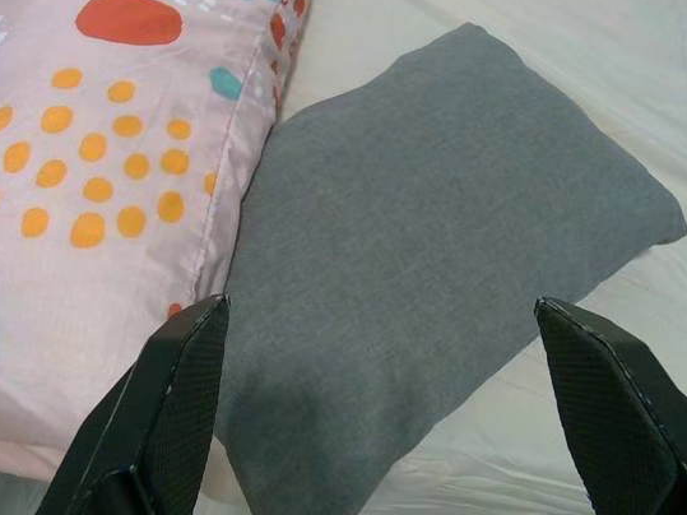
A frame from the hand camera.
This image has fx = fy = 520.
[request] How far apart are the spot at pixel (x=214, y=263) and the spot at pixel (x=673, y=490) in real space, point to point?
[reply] 0.222 metres.
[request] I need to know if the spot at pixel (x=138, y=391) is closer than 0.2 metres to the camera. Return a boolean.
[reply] True
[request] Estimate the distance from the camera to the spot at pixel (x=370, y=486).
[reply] 0.246 metres.
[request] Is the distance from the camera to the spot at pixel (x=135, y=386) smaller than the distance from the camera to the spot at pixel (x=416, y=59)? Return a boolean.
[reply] True
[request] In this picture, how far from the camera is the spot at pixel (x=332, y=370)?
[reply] 0.259 metres.
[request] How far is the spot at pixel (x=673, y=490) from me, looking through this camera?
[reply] 0.069 metres.
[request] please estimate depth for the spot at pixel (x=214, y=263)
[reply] 0.261 metres.
